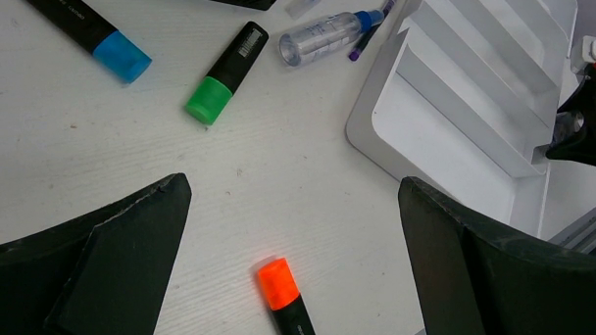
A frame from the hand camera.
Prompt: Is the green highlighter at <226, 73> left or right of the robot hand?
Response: left

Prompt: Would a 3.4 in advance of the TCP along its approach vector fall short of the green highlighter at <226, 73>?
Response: Yep

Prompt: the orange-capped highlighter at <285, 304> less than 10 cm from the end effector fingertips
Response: Nope

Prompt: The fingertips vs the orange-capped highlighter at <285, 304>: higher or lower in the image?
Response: Higher

